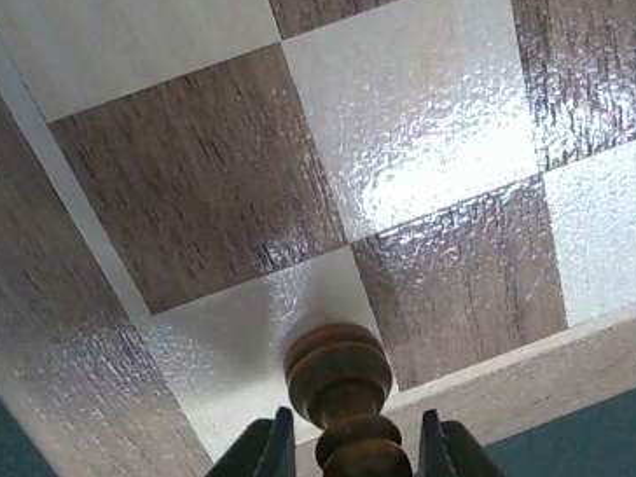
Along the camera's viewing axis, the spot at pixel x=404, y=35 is 3 inches out.
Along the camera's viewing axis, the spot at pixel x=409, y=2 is 3 inches out.
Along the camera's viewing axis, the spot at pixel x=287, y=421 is 4 inches out.
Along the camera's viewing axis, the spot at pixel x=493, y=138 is 4 inches out.
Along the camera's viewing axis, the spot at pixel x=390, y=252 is 4 inches out.
